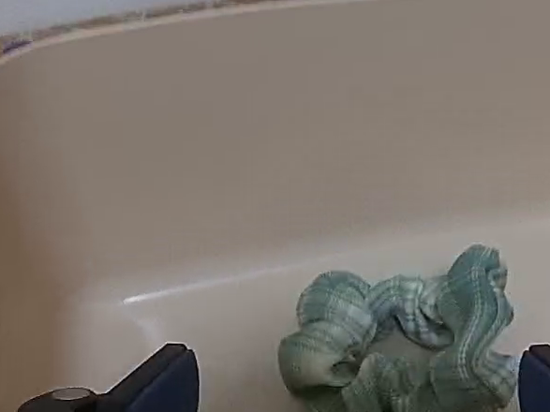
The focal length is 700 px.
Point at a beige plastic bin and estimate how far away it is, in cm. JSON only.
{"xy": [141, 187], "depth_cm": 24.8}
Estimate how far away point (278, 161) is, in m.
0.261
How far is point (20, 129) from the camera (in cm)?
20.9
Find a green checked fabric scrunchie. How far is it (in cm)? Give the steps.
Position in the image: (364, 394)
Opposite edges: (281, 374), (498, 334)
Size in the image = sqrt((498 - 281)**2 + (374 - 334)**2) = 221 px
Physical size ~ 7.5 cm
Distance = focal length * physical size / size in the image = 700 * 7.5 / 221 = 23.8 cm
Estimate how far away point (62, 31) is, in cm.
45.6
